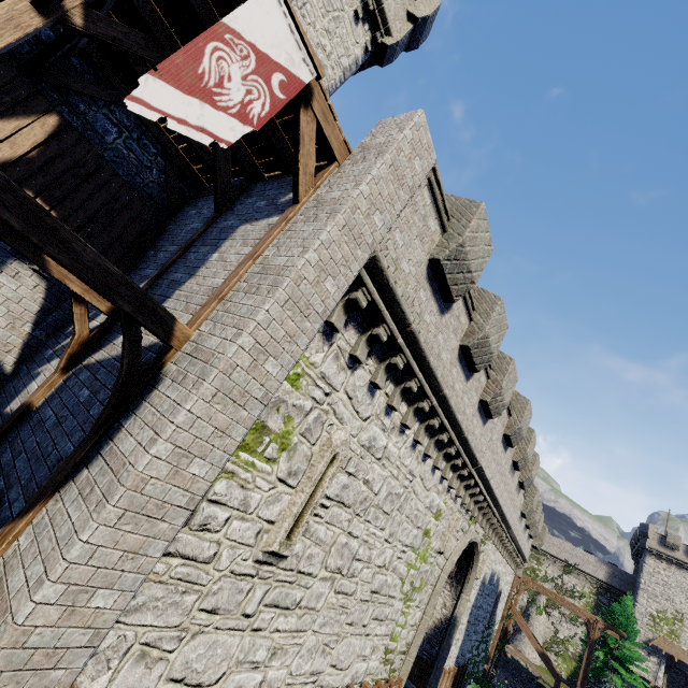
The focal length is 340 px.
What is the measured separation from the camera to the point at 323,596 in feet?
24.7

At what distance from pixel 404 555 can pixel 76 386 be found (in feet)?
31.8

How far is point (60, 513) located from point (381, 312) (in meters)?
5.21

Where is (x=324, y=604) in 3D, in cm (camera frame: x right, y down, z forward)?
(-44, 578, 762)

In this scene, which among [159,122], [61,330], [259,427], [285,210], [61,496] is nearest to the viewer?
[61,496]

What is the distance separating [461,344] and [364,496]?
179 inches

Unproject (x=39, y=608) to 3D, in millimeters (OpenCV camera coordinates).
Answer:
(-2810, 2443, 3172)

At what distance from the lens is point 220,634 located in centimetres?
554

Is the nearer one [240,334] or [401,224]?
[240,334]

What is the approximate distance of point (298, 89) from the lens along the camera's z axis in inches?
199

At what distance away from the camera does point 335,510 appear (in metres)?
7.26

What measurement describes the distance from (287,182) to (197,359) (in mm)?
4310

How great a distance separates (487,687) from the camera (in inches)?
700

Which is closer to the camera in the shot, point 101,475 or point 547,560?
point 101,475

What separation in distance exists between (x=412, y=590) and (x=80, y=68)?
16.7 m

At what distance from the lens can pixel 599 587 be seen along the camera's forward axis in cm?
4841

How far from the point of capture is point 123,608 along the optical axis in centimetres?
376

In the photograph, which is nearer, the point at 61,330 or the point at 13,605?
the point at 13,605

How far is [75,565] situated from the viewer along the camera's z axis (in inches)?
131

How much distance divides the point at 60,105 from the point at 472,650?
99.1ft

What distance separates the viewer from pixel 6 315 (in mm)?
7262

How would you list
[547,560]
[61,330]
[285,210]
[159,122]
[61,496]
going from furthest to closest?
[547,560] → [159,122] → [61,330] → [285,210] → [61,496]

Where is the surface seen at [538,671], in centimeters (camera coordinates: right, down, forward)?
(2600, 4386, 4609)
